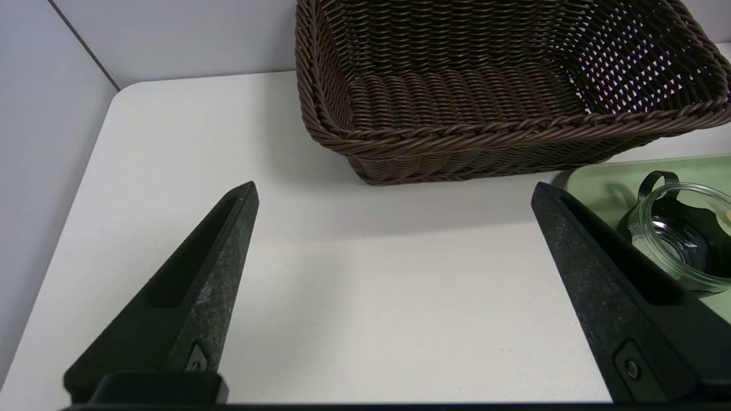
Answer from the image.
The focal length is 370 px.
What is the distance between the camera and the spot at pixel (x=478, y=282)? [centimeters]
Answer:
28 cm
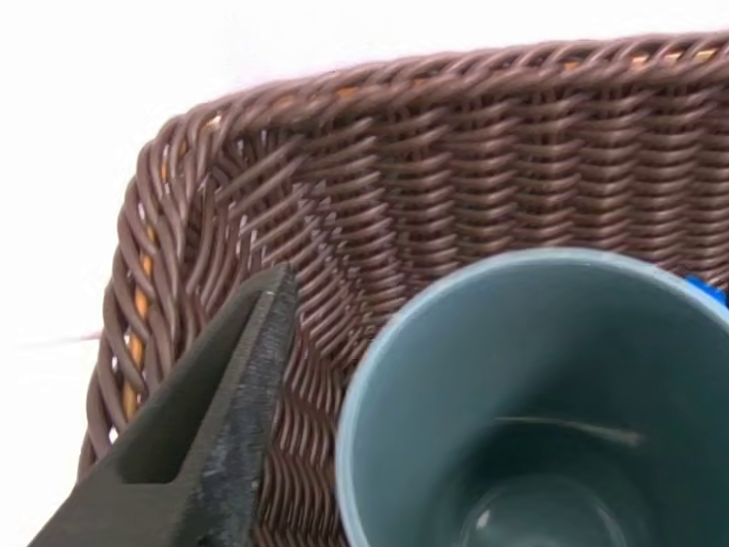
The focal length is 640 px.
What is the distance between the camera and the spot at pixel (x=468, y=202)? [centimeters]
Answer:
20 cm
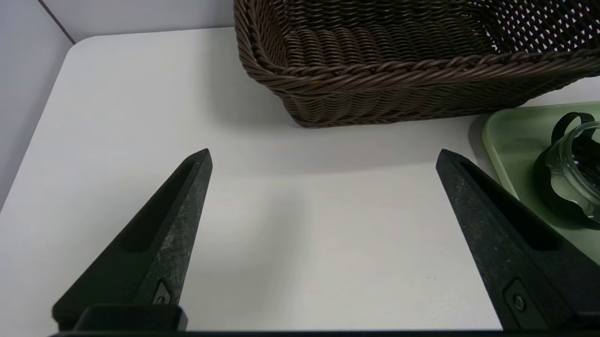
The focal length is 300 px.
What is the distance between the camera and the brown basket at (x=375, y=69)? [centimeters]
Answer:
20 cm
